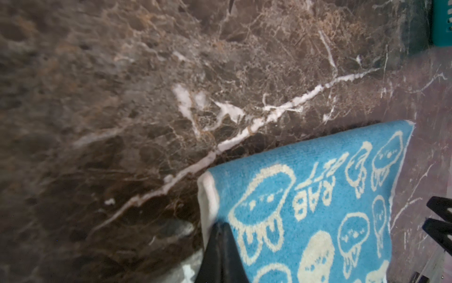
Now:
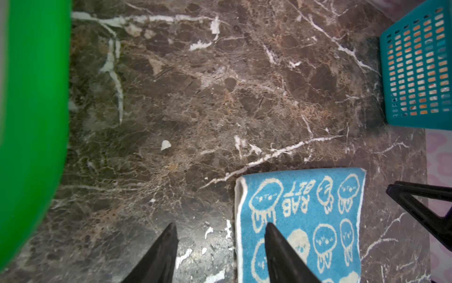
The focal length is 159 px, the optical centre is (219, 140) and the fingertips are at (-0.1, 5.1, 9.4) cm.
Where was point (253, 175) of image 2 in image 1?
[232, 166]
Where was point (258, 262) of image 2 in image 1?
out of view
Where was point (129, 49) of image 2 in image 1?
out of view
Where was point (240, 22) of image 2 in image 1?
out of view
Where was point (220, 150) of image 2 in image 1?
[139, 126]
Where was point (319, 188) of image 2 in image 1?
[350, 162]
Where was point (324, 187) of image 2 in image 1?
[357, 160]
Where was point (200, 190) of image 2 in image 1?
[99, 232]
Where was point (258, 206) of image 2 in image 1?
[249, 217]
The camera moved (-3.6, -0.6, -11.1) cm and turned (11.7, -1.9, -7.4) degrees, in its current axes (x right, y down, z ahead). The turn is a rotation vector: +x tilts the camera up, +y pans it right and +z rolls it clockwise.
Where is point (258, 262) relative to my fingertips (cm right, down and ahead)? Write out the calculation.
Match in image 1: out of view, so can't triangulate
Estimated depth ≈ 19.3 cm
Right of the camera ≈ 4.8 cm
Down from the camera ≈ 13.9 cm
From the fingertips = (right, down, depth) − fingertips = (4.8, 13.9, 19.3) − (-0.1, 5.1, 9.4) = (4.9, 8.8, 9.9) cm
Would the fingertips close on that exact spot? no
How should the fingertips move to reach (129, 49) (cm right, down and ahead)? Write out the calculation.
Match in image 1: out of view, so can't triangulate
Estimated depth ≈ 15.0 cm
Right of the camera ≈ -8.5 cm
Down from the camera ≈ -8.1 cm
From the fingertips = (right, down, depth) − fingertips = (-8.5, -8.1, 15.0) − (-0.1, 5.1, 9.4) = (-8.4, -13.2, 5.6) cm
Would the fingertips close on that exact spot? no
